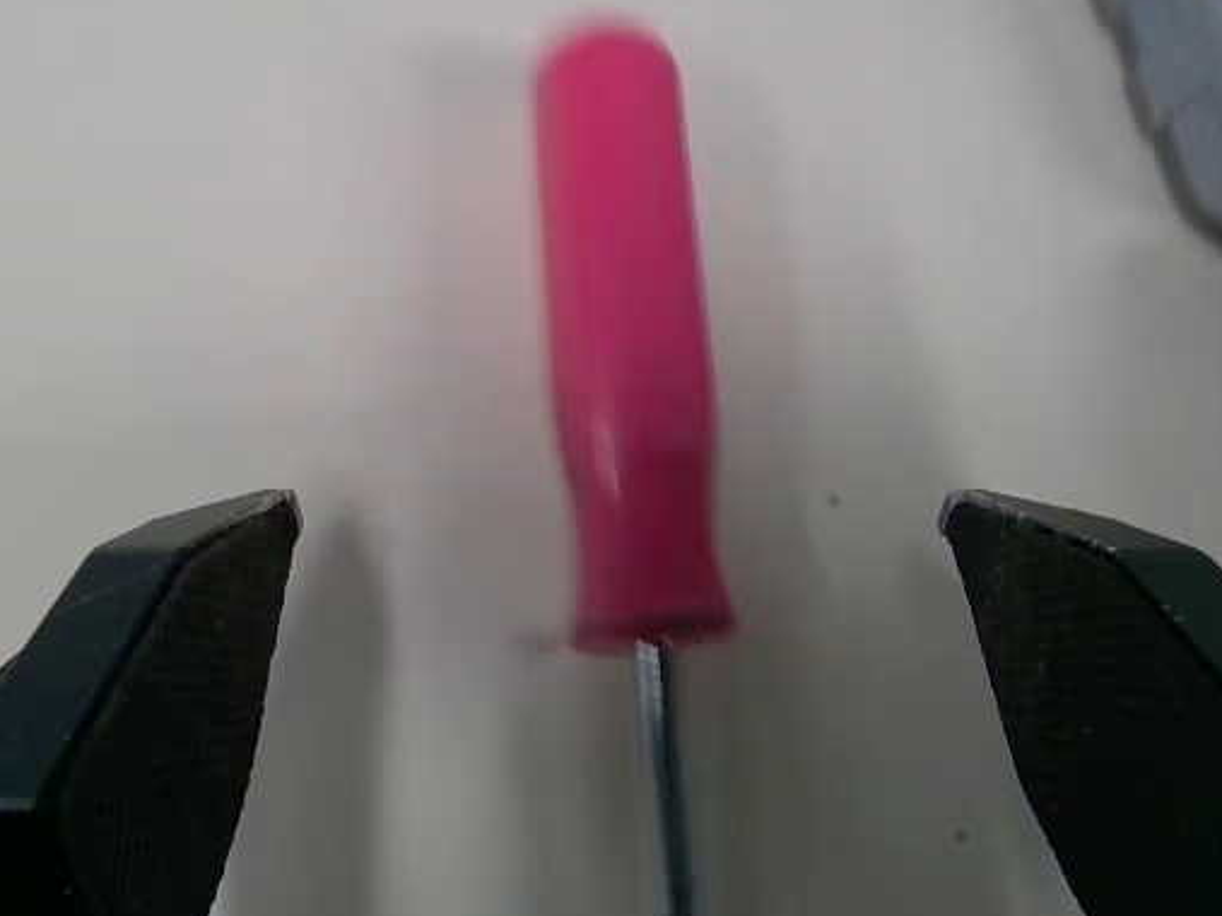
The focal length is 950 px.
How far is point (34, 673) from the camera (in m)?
0.062
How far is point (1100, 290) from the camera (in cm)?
14.4
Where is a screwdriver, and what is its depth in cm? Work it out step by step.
Location: (620, 235)
Opposite edges: (580, 532), (709, 522)
Apparent size = sqrt((709 - 580)^2 + (532 - 522)^2) = 129 px
Physical size: about 1.5 cm
Depth = focal length * physical size / apparent size = 950 * 1.5 / 129 = 11.0 cm
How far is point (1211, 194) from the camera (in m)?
0.152
